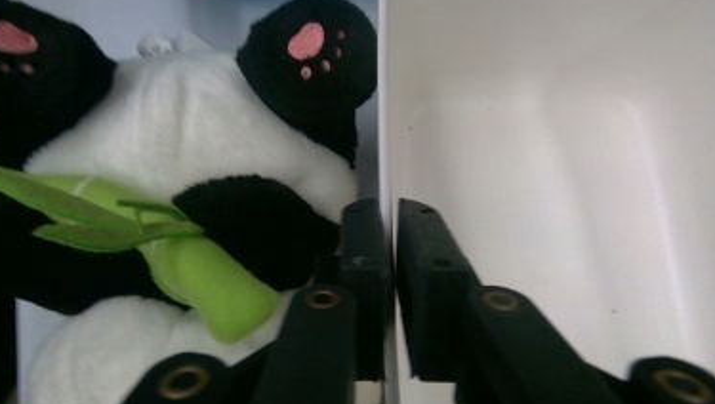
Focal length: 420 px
What distance separates pixel (620, 98) from the camera?
around 23.9 cm
distance from camera to pixel (443, 162)?
around 24.0 cm
Say the depth of pixel (437, 101).
around 24.7 cm
How far from the camera would you say pixel (317, 201) is?
around 16.5 cm
depth of pixel (130, 233)
around 10.5 cm
How far is pixel (88, 210) from me, looking through this camera?
around 10.1 cm
How long would a straight line from pixel (620, 98) to pixel (88, 210) be?
around 26.4 cm
